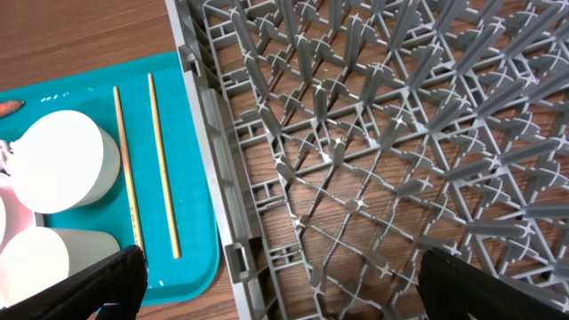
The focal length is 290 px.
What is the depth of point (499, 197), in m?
0.273
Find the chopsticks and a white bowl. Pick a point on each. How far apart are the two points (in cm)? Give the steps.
Chopsticks: at (162, 160), depth ≈ 35.4 cm
White bowl: at (62, 160), depth ≈ 32.7 cm
Offset across the image ≈ 10.4 cm
Depth offset = 35.4 − 32.7 = 2.7 cm
Total distance = √(offset across the image² + depth offset²) = √(10.4² + 2.7²) = 10.7 cm
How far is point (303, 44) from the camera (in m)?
0.263
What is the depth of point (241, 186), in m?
0.288
